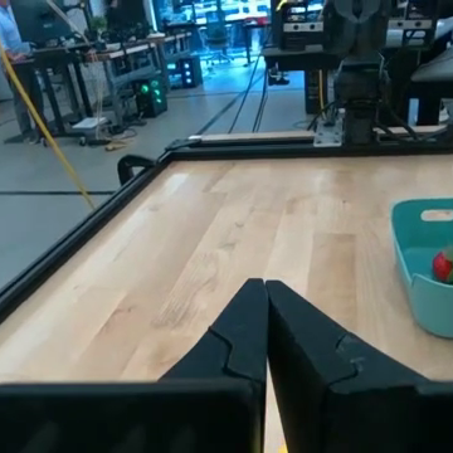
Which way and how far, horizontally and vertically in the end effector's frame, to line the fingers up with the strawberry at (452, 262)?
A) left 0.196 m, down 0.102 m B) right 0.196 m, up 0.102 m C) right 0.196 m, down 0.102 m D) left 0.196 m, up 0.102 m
C
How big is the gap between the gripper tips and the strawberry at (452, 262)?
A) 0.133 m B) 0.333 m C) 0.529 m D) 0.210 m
B
